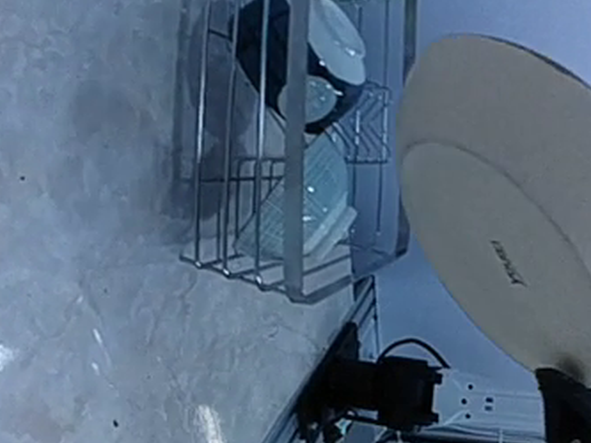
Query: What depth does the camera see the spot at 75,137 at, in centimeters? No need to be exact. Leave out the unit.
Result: 36
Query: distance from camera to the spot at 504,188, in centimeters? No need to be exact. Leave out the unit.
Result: 24
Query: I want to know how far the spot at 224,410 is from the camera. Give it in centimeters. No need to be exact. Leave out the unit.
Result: 55
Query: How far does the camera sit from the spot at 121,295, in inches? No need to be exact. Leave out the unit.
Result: 16
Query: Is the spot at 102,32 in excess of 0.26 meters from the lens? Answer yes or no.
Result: yes
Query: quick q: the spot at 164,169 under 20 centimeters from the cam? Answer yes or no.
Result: no
